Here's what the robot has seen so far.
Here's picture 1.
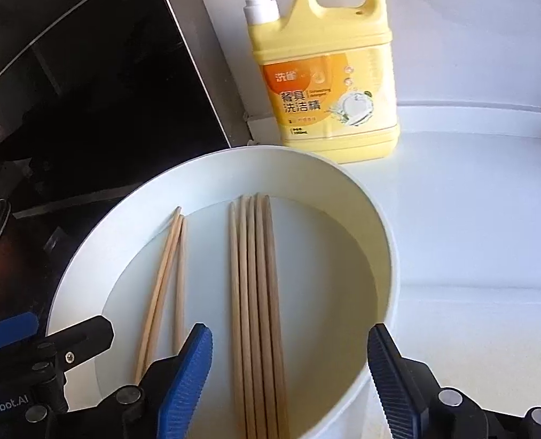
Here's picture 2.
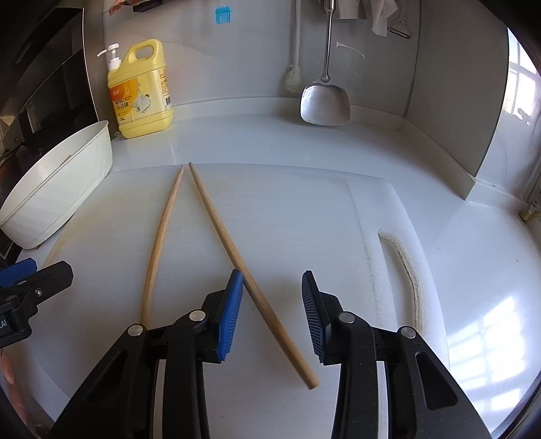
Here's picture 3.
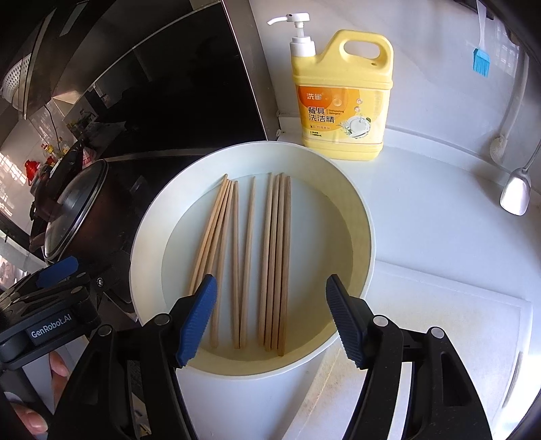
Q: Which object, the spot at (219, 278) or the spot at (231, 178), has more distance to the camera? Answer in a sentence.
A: It's the spot at (231, 178).
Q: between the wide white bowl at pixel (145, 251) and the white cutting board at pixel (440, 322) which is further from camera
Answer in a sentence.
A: The wide white bowl is further away.
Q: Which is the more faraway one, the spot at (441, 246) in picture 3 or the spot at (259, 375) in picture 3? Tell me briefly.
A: Probably the spot at (441, 246) in picture 3.
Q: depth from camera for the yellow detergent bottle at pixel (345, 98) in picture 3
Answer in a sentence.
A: I'd say 22.4cm.
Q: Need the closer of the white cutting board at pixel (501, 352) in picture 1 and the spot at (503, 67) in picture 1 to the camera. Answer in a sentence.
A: The white cutting board at pixel (501, 352) in picture 1 is nearer.
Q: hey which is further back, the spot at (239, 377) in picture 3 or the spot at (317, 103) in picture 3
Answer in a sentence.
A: The spot at (317, 103) in picture 3 is farther.
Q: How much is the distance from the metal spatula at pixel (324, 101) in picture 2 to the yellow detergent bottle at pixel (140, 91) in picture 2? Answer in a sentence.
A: I get 36.5cm.
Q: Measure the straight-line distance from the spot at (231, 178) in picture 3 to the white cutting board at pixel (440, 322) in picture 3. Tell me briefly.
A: Around 36.1cm.
